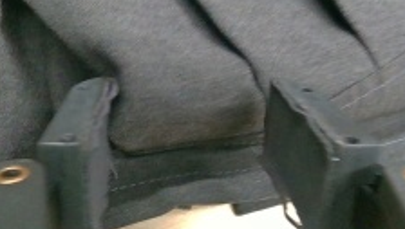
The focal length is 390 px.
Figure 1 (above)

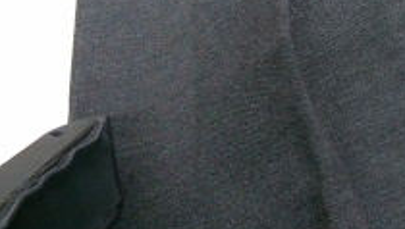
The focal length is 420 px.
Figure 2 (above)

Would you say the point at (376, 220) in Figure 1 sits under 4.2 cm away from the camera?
No.
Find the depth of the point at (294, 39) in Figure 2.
10.1 cm.
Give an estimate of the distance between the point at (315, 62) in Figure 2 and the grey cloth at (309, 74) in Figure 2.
0.3 cm.
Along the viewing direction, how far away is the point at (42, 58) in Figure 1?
13.0 cm.
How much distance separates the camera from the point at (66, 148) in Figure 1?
7.3 cm.
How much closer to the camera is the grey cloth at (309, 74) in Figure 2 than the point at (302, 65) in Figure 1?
5.0 cm.
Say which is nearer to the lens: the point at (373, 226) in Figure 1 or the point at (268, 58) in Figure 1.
The point at (373, 226) in Figure 1.
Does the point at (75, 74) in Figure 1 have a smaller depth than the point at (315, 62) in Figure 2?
No.
